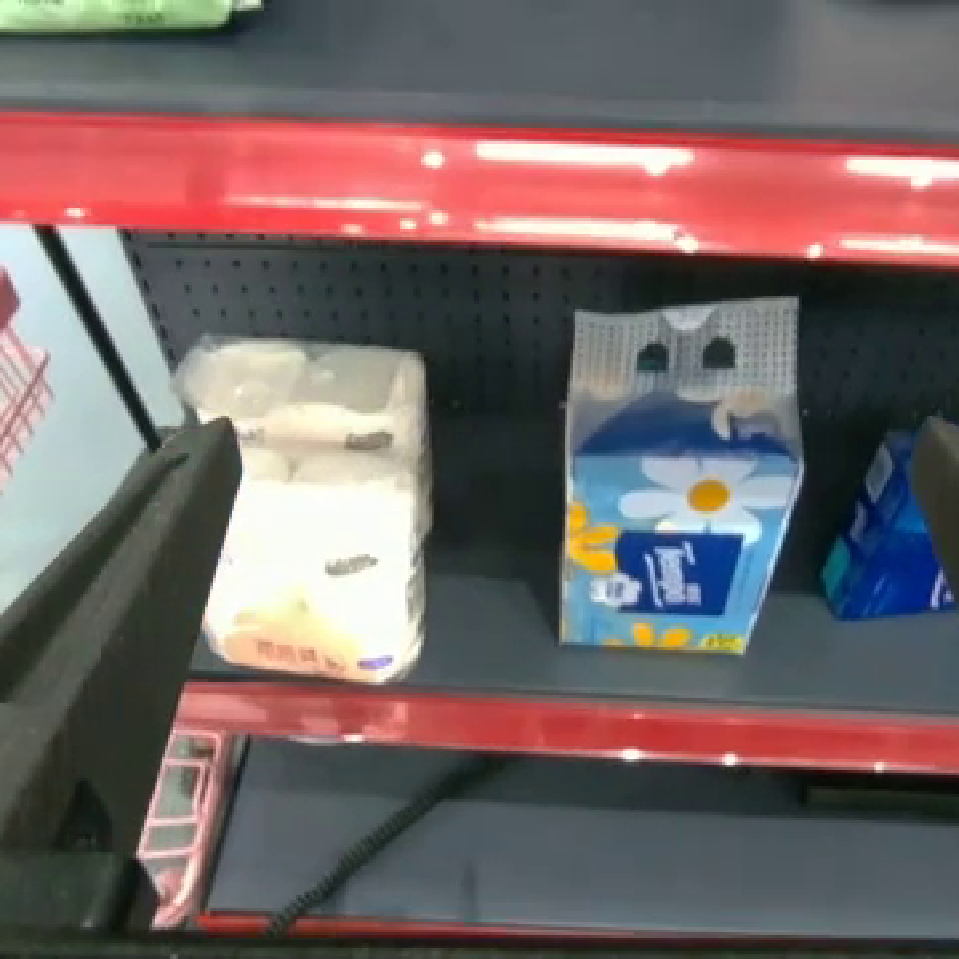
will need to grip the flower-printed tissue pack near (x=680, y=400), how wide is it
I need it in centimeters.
Measured across, the flower-printed tissue pack near (x=680, y=400) comes to 13 cm.
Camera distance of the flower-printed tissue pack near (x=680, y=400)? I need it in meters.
The flower-printed tissue pack near (x=680, y=400) appears at a camera distance of 0.52 m.
